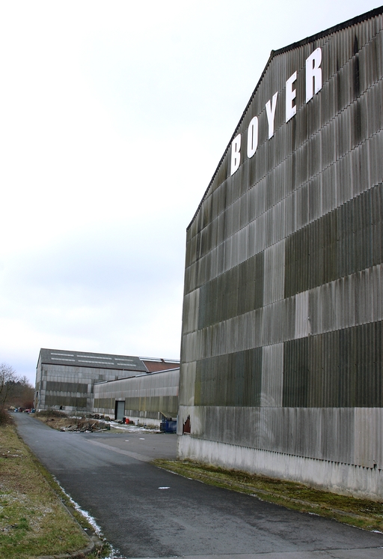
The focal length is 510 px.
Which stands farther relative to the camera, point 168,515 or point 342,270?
point 342,270

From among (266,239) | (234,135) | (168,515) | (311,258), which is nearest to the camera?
(168,515)

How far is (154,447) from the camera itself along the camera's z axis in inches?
1393

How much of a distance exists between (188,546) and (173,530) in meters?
1.38

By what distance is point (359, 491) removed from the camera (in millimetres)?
14266

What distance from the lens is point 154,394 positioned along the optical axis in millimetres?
64938

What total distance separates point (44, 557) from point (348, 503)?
874cm

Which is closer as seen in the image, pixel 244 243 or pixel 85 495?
pixel 85 495

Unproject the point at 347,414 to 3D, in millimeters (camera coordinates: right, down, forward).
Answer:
(4621, 4001, 15172)

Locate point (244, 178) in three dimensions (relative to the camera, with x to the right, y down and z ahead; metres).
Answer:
(2.55, -4.86, 24.73)

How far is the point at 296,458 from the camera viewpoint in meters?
17.6

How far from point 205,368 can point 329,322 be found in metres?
11.3

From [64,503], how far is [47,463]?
37.2ft

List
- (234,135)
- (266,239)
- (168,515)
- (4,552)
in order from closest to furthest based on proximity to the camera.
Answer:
1. (4,552)
2. (168,515)
3. (266,239)
4. (234,135)

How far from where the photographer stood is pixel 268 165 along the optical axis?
2225cm

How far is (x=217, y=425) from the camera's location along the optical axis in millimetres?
24422

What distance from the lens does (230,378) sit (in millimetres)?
23641

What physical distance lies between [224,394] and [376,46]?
1561 cm

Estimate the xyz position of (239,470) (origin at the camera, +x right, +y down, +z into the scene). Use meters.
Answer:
(2.04, 8.04, 21.62)

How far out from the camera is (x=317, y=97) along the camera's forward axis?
18.9m

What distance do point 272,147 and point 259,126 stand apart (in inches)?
93.7

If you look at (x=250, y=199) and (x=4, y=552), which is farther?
(x=250, y=199)

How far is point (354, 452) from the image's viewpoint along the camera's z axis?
48.3 feet
